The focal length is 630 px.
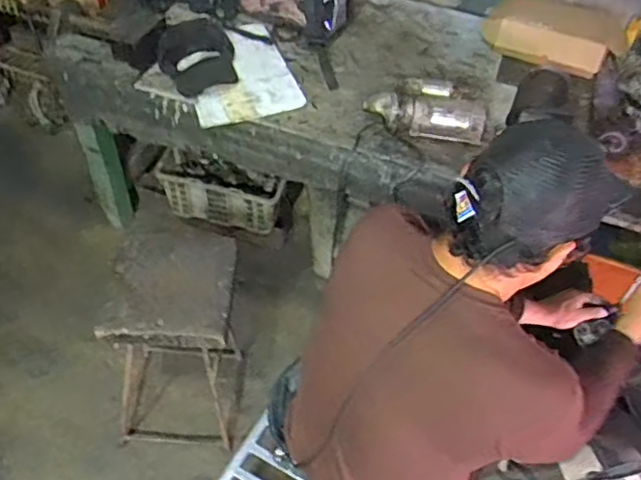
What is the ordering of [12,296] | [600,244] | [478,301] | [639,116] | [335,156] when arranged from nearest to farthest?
[478,301]
[335,156]
[639,116]
[12,296]
[600,244]

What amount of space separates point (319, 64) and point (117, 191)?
2.389ft

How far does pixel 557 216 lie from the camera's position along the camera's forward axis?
0.779 m

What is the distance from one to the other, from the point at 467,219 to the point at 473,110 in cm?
69.8

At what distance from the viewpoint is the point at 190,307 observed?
1218mm

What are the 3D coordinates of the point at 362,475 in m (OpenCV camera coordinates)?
(0.063, 0.356, 0.951)

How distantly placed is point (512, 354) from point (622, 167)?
3.169 feet

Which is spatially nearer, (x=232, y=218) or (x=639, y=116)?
(x=639, y=116)

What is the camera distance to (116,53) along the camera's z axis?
1553 mm

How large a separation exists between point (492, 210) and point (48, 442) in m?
1.269

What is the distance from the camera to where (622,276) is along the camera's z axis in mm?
1661

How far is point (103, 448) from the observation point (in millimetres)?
1526

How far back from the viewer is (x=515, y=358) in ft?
2.695

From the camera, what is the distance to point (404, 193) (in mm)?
1437

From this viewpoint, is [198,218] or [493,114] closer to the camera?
[493,114]

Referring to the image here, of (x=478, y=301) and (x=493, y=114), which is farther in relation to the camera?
(x=493, y=114)

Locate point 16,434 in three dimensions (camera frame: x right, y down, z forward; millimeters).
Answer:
(-745, 477, 1545)

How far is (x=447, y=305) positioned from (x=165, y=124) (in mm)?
1006

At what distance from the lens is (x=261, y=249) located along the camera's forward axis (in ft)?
6.291

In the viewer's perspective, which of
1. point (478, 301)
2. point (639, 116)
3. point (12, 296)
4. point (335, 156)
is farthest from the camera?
point (12, 296)

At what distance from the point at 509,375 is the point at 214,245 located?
0.711 meters

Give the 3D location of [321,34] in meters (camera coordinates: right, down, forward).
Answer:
(0.004, -0.558, 1.706)

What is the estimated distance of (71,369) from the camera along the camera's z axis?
166.9cm
